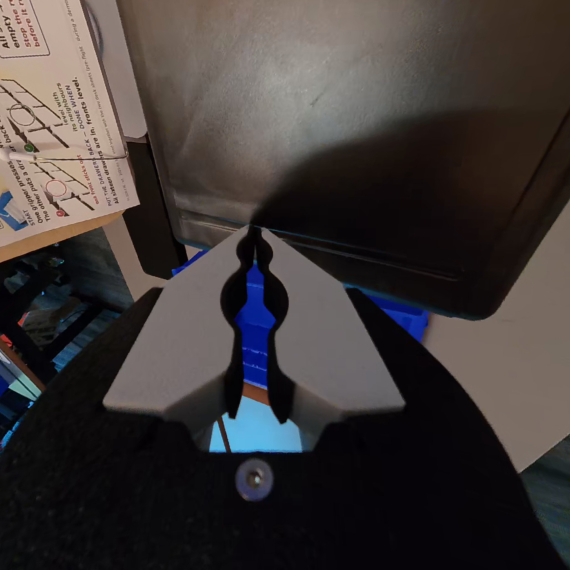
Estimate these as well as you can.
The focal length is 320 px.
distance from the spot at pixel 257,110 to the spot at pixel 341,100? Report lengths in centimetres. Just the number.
3.1
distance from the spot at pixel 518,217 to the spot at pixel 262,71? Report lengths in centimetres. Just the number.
9.8
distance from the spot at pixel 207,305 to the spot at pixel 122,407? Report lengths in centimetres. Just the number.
3.4
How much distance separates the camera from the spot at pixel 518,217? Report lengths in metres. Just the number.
0.110
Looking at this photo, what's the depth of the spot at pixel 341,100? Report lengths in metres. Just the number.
0.102
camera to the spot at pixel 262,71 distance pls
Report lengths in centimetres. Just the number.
10.3
